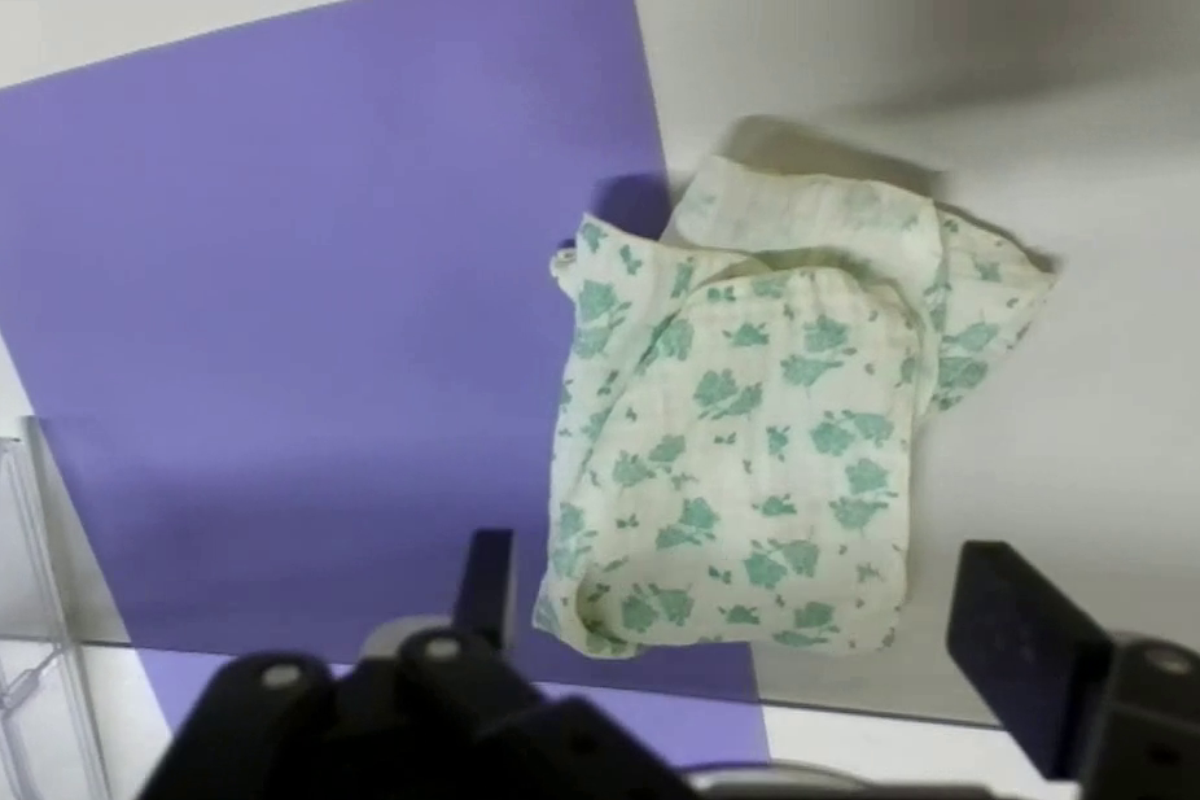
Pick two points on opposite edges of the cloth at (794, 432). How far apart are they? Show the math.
True size ≈ 16.9 cm
Edge pixels: (785, 645), (807, 172)
Apparent size = sqrt((807 - 785)^2 + (645 - 172)^2) = 474 px
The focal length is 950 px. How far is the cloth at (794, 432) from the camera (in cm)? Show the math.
Depth = focal length * true size / apparent size = 950 * 16.9 / 474 = 33.9 cm
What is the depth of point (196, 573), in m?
0.399
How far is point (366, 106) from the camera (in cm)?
32.5
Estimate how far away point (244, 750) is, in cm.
9.8
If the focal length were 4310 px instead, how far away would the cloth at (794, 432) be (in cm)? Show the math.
Depth = focal length * true size / apparent size = 4310 * 16.9 / 474 = 153.7 cm
